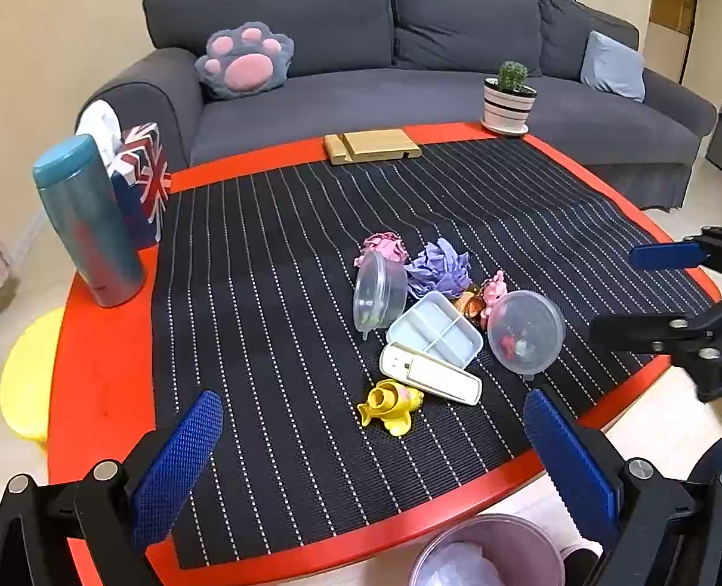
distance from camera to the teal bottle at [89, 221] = 24.3 centimeters
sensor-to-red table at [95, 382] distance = 24.2 centimeters
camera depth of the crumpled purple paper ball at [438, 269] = 28.8 centimeters
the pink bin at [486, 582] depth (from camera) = 44.7 centimeters
